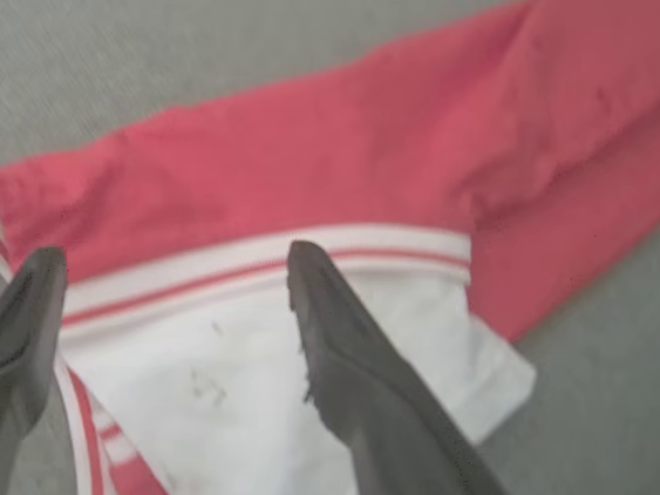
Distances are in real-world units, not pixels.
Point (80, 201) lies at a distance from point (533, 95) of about 20cm.
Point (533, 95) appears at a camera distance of 28cm.
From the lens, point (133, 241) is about 18cm away.
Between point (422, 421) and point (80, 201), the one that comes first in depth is point (422, 421).
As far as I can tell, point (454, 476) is 7cm from the camera.
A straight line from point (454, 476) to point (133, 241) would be 14cm long.
